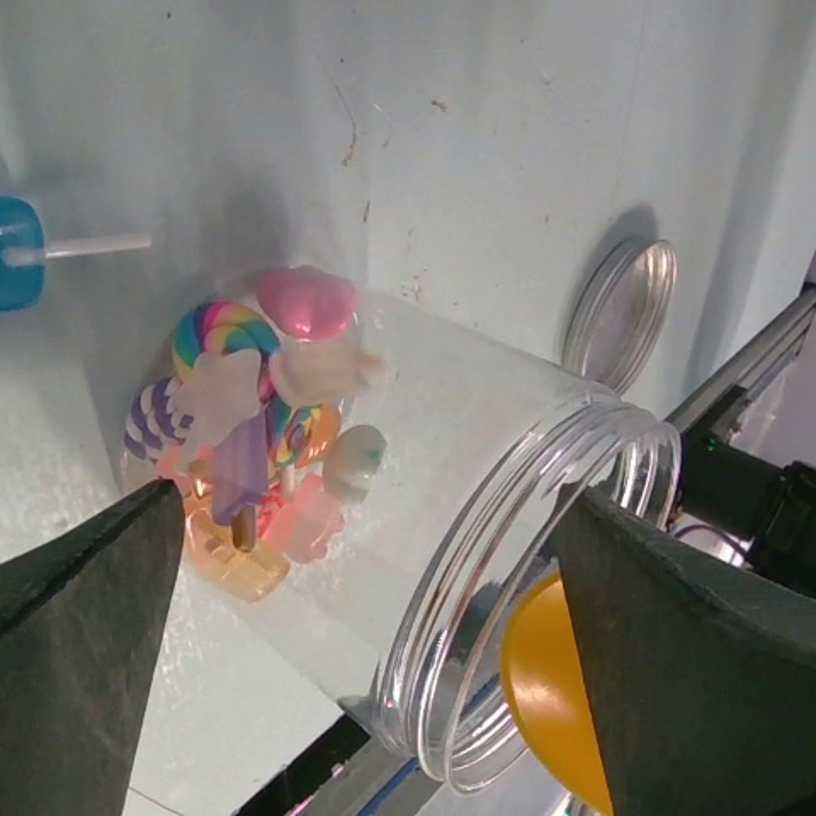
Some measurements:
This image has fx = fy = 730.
I need to know which of the silver lid located at 614,327 and the seemingly jar located at 369,442 is closer to the gripper fingertips.
Answer:
The seemingly jar is closer.
